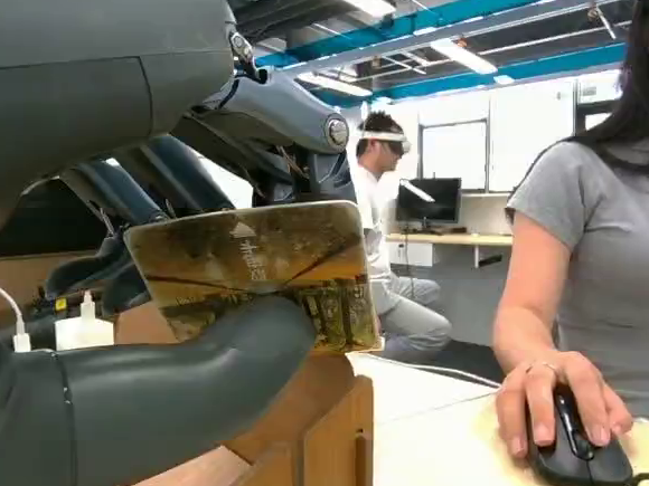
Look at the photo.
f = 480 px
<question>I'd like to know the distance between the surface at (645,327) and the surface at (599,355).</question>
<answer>72 mm</answer>
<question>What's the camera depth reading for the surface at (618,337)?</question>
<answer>672 mm</answer>
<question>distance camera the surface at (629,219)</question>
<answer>622 mm</answer>
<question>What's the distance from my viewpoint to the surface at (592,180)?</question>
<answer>639 mm</answer>
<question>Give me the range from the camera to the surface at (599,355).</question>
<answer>689 mm</answer>
